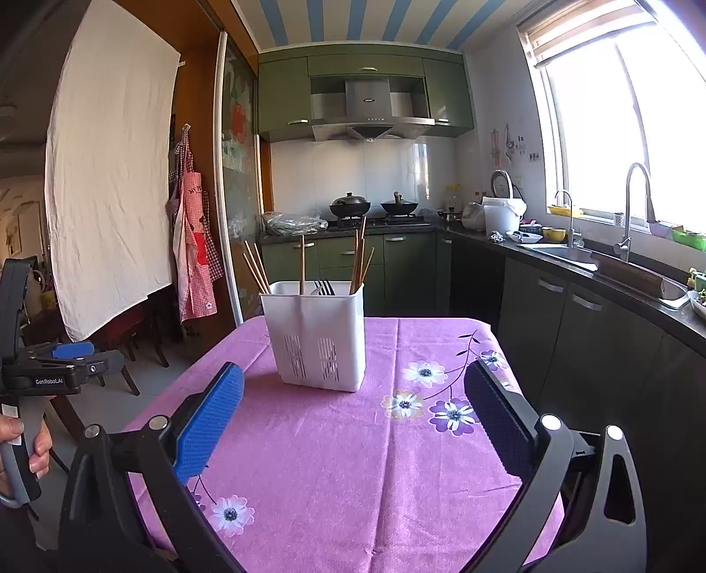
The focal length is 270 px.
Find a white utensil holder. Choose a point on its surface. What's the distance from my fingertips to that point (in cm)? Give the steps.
Where the fingertips would meet: at (353, 365), depth ~ 12.9 cm
White utensil holder: at (317, 335), depth ~ 36.6 cm
Forward = object depth - fingertip depth = 36.6 - 12.9 = 23.7 cm
Right of the fingertips ~ -4.6 cm
Down from the fingertips ~ 2.4 cm
Total distance = sqrt(forward**2 + right**2 + down**2) = sqrt(23.7**2 + (-4.6)**2 + 2.4**2) = 24.3 cm
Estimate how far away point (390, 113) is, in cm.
181.7
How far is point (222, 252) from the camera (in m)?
1.287
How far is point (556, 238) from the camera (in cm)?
107.6
